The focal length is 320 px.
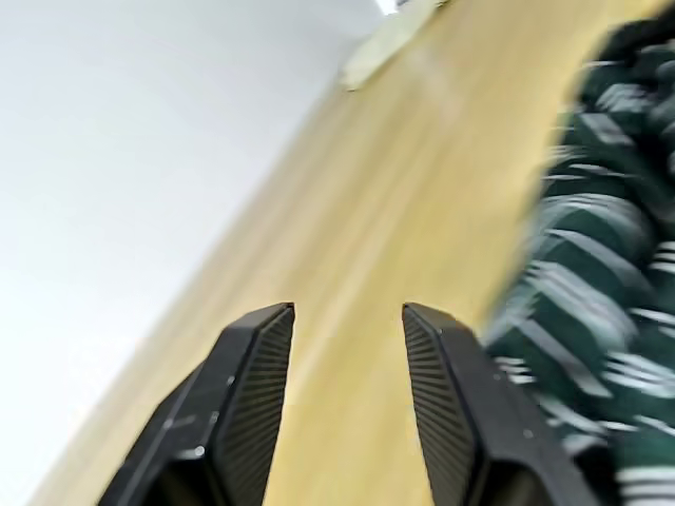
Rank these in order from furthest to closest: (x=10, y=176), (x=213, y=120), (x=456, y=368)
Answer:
1. (x=213, y=120)
2. (x=10, y=176)
3. (x=456, y=368)

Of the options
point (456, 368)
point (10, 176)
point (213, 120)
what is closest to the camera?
point (456, 368)

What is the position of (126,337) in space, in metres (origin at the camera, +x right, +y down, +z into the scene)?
(-0.352, 0.105, 0.518)

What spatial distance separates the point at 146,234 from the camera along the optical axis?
51.9 centimetres

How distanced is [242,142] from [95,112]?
21.7 centimetres

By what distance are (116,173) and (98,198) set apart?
0.047m

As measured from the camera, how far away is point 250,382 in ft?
0.212

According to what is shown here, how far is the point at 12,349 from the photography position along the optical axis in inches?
17.33

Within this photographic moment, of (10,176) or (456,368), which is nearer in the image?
(456,368)

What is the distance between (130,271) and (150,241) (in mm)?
56

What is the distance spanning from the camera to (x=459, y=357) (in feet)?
0.218

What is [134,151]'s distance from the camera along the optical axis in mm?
505

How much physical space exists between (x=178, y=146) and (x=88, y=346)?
349 mm

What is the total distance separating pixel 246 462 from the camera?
0.061m

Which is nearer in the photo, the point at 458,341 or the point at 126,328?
the point at 458,341

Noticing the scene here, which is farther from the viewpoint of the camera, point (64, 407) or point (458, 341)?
point (64, 407)

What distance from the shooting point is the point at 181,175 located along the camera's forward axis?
1.775 feet

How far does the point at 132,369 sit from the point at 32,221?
10.24 inches

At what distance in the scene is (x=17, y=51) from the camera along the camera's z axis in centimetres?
42.7

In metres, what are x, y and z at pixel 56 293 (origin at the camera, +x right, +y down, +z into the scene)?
(-0.419, 0.030, 0.466)

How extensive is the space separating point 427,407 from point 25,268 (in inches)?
23.38

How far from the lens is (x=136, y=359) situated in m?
0.527

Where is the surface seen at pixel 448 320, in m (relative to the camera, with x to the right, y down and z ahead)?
(0.026, 0.012, 0.079)
